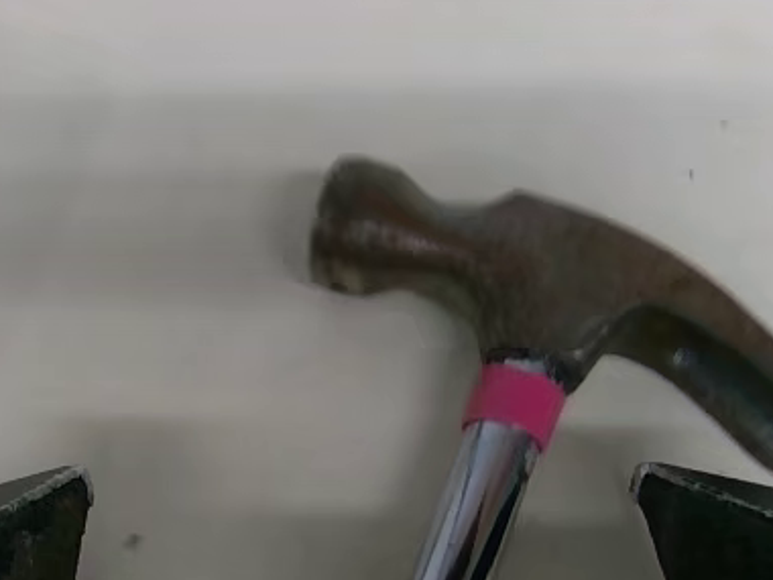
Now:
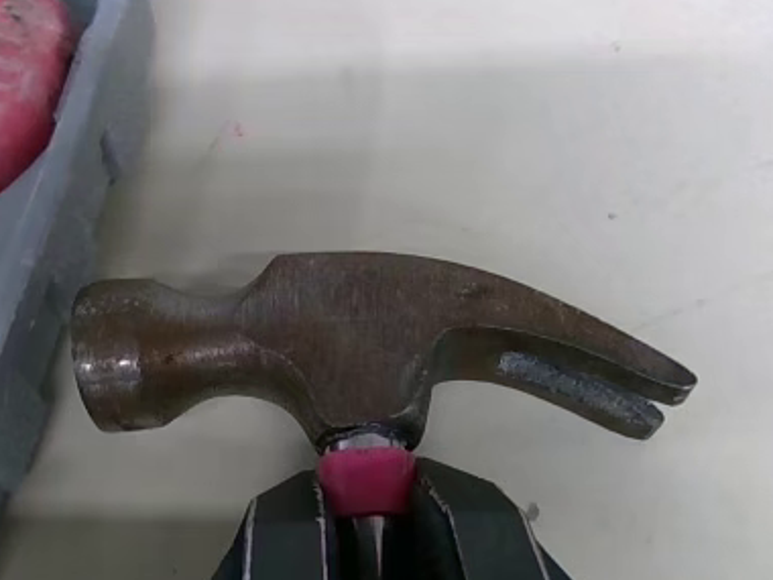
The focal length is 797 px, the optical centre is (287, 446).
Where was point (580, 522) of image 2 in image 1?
[157, 541]
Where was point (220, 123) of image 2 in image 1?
out of view
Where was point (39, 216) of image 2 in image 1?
out of view
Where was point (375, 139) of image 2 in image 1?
[56, 188]
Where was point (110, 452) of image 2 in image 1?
out of view
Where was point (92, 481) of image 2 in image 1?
out of view
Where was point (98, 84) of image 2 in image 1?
out of view
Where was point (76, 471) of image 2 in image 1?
out of view
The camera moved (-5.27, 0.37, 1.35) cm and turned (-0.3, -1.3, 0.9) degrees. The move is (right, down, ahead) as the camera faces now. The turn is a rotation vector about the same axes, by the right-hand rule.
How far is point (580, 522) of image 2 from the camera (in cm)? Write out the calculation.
In image 1: (157, 541)
Lens distortion: small
Corrected for the turn = (157, 541) rotated by (0.3, 1.3, -0.9) degrees = (177, 538)
Parallax in x = 177 − 580 = -403 px
Pixels from centre = 177 − 287 = -110 px
Depth = (focal length × move right − pixels from centre × move ahead) ÷ parallax = (797 × (-5.27) − (-110) × 1.35) ÷ (-403) = (-4200.19 − (-148.5)) ÷ (-403) = -4051.69 ÷ (-403) = 10.1 cm
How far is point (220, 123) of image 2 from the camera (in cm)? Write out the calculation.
In image 1: out of view, so can't triangulate
Depth ≈ 13.1 cm
